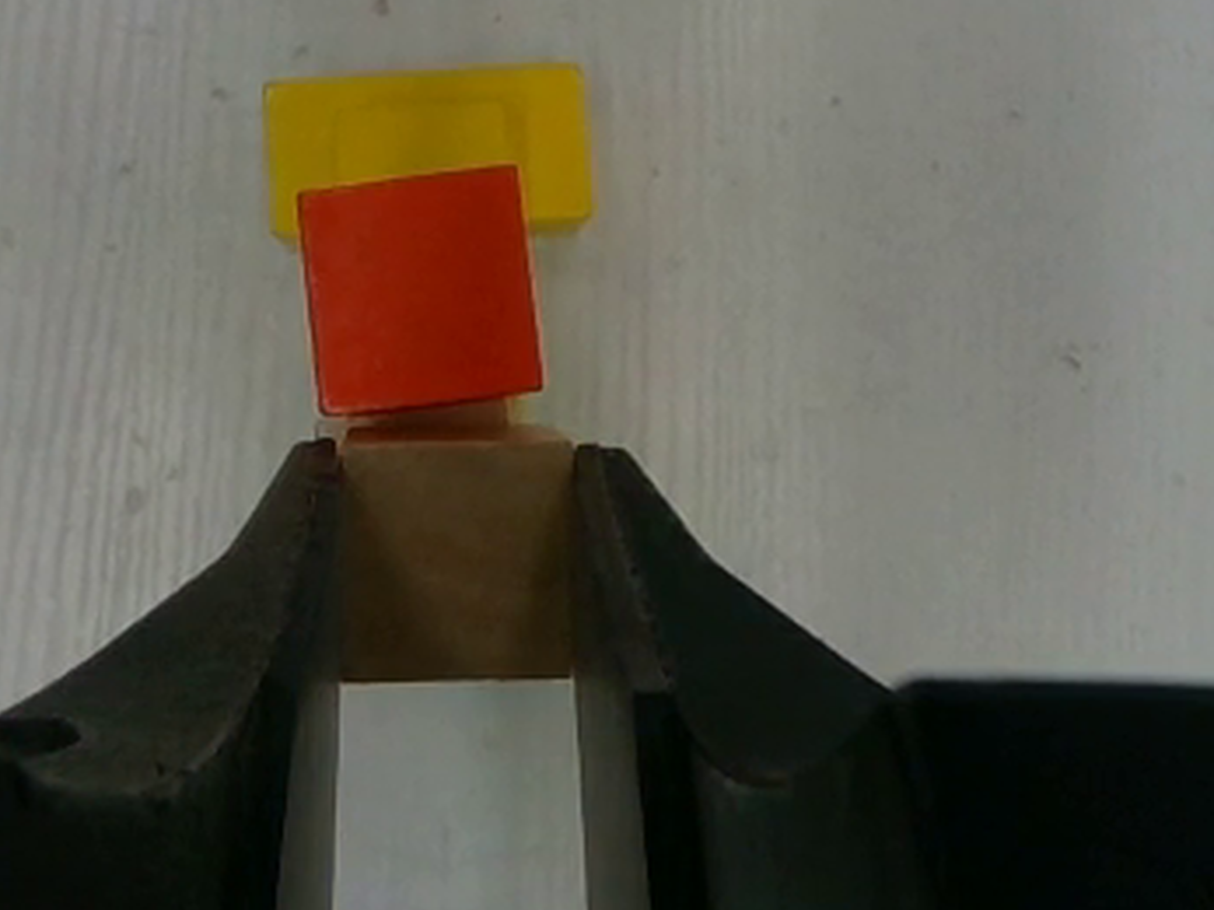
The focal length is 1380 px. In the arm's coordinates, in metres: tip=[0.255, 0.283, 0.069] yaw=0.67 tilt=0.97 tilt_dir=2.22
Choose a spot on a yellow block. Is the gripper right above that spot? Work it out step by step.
Yellow block: at (369, 127)
Going straight down, the gripper lands at: (473, 446)
Gap right in the picture ≈ -0.015 m
Gap up in the picture ≈ 0.047 m
Picture right, in the arm's axes = (cos(yaw), sin(yaw)) = (cos(0.67), sin(0.67)) = (0.784, 0.621)
Picture up, in the arm's axes = (-sin(yaw), cos(yaw)) = (-0.621, 0.784)
Move = gap right × picture right + gap up × picture up = -0.015 × (0.784, 0.621) + 0.047 × (-0.621, 0.784) = (-0.041, 0.028) m
Target = tip + move = (0.255, 0.283) + (-0.041, 0.028) = (0.214, 0.311) m
Length of the move = √((-0.041)² + 0.028²) = 0.050 m
Lined up (within 0.02 m)? 0.050 ≥ 0.02, so no
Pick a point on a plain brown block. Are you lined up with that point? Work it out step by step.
Plain brown block: at (453, 519)
Going straight down, the gripper lands at: (473, 446)
Gap right in the picture ≈ -0.003 m
Gap up in the picture ≈ -0.007 m
Picture right, in the arm's axes = (cos(yaw), sin(yaw)) = (cos(0.67), sin(0.67)) = (0.784, 0.621)
Picture up, in the arm's axes = (-sin(yaw), cos(yaw)) = (-0.621, 0.784)
Move = gap right × picture right + gap up × picture up = -0.003 × (0.784, 0.621) + (-0.007) × (-0.621, 0.784) = (0.002, -0.007) m
Target = tip + move = (0.255, 0.283) + (0.002, -0.007) = (0.257, 0.276) m
Length of the move = √(0.002² + (-0.007)²) = 0.007 m
Lined up (within 0.02 m)? 0.007 < 0.02, so yes
